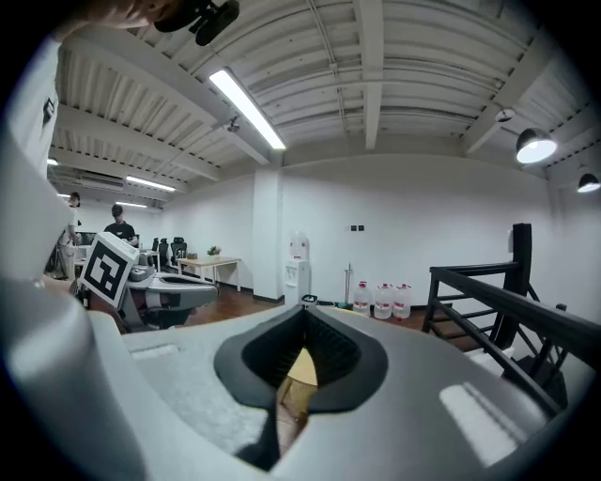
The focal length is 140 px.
> Pixel (x=261, y=271) or pixel (x=377, y=310), which one's closer?
pixel (x=377, y=310)
> What is the depth value of pixel (x=287, y=227)? Answer in centimetres. Just the number.
240
> Work out how far pixel (x=248, y=131) is from the camera's viewpoint. Answer in centimetres. Just the number.
168
> I'd like the distance from the camera to pixel (x=226, y=291). Answer in centimetres. Just the number.
260
> Pixel (x=248, y=131) is how far from pixel (x=239, y=218)? Answer in centimetres. Just the number.
163
> Quick sanity check: pixel (x=239, y=218) more than 580 cm out from the camera?
No.
> Guess how far pixel (x=211, y=258) is from the lens. Answer in centimetres. Just the number.
247
